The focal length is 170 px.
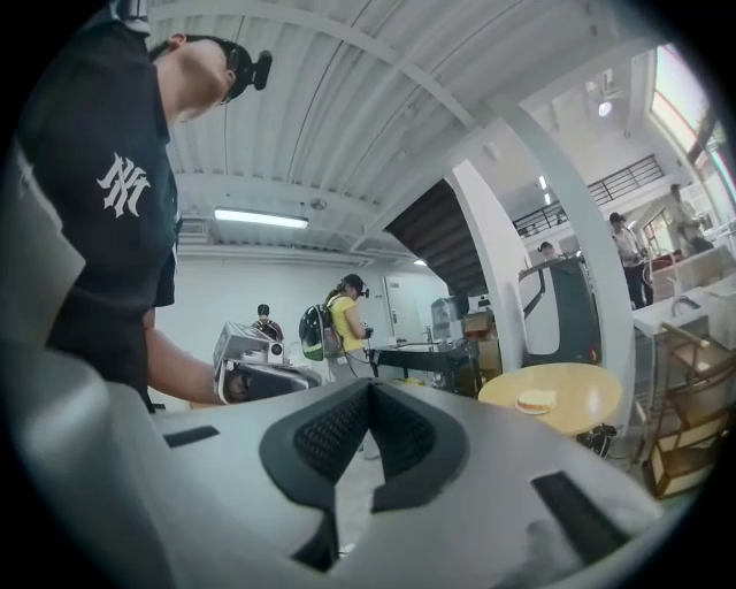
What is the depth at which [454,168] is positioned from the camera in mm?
1493

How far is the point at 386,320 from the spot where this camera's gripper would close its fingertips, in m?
3.77

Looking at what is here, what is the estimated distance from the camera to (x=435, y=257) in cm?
286.0

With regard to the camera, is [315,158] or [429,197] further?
[429,197]

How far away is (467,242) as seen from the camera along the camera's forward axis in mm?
2362

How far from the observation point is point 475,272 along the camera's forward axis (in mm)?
2746

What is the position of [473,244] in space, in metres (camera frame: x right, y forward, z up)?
(1.568, 2.349, 0.706)

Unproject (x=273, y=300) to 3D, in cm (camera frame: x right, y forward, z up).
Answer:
(-163.1, 271.6, -16.5)

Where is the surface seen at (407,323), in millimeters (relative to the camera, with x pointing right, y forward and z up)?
(922, 4083, -790)

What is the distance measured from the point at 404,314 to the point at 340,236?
2.32 meters

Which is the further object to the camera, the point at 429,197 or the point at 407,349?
the point at 429,197

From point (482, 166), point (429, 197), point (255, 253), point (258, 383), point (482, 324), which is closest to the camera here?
point (258, 383)

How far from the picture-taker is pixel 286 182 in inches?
64.61

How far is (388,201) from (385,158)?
1.919 feet

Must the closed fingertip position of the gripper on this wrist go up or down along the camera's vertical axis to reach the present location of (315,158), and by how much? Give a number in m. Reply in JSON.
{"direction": "up", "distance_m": 1.366}

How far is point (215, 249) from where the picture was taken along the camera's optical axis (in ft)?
6.86

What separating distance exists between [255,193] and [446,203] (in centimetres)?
230.7

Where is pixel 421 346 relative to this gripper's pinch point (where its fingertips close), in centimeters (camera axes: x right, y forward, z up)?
(45.8, 132.3, -43.0)

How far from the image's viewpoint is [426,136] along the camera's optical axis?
1304 mm

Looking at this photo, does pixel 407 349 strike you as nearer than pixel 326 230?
Yes

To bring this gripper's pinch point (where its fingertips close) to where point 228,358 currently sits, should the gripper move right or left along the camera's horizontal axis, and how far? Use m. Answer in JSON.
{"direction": "left", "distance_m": 0.172}

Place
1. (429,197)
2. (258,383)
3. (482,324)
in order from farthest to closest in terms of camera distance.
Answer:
1. (429,197)
2. (482,324)
3. (258,383)

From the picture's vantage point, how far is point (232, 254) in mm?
2291

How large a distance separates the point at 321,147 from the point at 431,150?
1080 mm

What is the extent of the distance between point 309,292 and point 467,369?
2.70 m

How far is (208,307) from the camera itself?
2.16m

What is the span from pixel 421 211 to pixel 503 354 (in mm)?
1997
